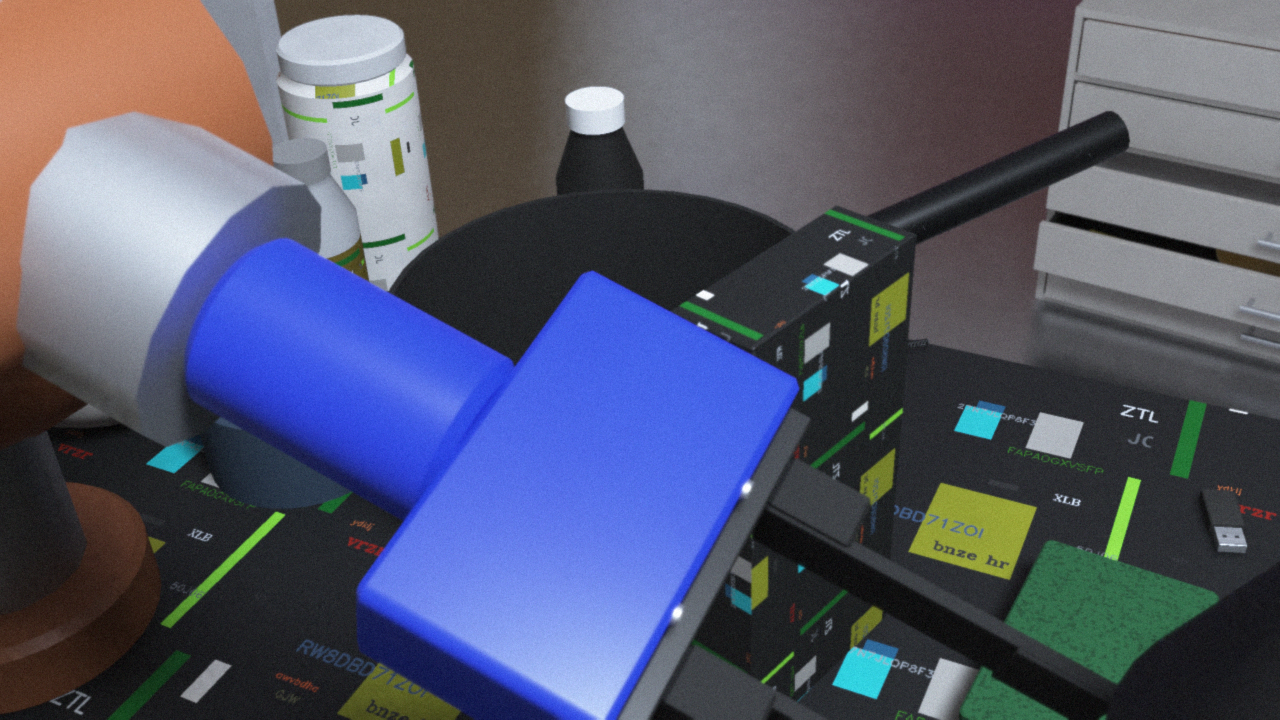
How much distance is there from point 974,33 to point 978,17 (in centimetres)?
10.9

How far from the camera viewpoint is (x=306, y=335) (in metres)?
0.298

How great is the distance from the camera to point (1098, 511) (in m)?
0.649

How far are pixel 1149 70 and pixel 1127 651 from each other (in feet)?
5.787

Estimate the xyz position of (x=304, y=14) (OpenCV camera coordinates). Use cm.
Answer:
(-90.8, -93.5, 374.9)

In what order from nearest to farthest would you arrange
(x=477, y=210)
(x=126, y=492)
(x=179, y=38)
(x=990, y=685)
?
(x=179, y=38) < (x=990, y=685) < (x=126, y=492) < (x=477, y=210)

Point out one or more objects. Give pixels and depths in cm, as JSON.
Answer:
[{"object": "jar", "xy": [364, 130], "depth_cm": 76.9}]

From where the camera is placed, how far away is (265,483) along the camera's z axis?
0.668m

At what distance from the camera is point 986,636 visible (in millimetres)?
303

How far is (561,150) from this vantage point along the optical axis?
2998 millimetres

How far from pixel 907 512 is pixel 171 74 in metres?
0.431

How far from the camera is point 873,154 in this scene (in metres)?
2.919

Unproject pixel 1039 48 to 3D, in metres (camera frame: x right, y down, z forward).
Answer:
(0.964, -0.752, 3.343)

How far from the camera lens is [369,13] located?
3.734m

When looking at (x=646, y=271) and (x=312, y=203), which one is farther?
(x=646, y=271)

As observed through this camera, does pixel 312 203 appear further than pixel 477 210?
No

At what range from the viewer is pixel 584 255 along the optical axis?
70.4cm

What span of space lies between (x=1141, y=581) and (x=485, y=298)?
13.02 inches
